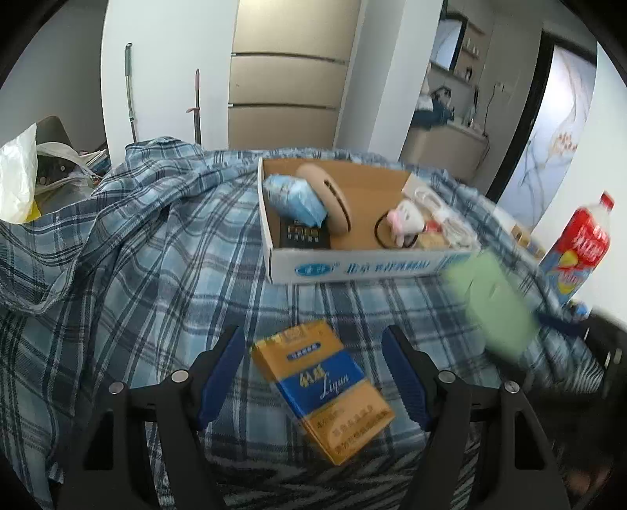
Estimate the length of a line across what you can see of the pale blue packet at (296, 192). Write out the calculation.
Physical size ≈ 3.9 cm
Edge pixels: (287, 216), (303, 178)
Size in the image = √((303 − 287)² + (216 − 178)²) = 41 px
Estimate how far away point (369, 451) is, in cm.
11.9
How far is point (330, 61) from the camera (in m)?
0.783
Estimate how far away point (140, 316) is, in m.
0.159
